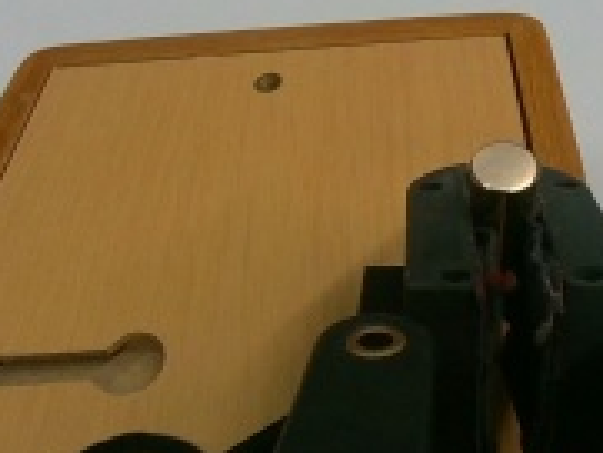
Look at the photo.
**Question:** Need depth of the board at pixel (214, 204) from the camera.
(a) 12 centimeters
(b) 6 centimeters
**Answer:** a

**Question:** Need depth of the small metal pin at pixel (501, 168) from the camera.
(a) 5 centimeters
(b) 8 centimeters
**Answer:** b

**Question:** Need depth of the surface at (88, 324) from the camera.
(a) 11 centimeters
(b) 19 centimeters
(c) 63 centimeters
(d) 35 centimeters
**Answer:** a

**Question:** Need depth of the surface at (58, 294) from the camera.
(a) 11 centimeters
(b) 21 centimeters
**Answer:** a

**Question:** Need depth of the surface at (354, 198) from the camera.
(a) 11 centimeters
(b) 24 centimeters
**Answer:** a

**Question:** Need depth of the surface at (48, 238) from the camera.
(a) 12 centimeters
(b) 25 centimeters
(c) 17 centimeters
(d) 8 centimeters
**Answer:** a

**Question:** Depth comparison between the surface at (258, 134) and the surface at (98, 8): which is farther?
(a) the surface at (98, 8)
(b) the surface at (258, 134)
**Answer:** a

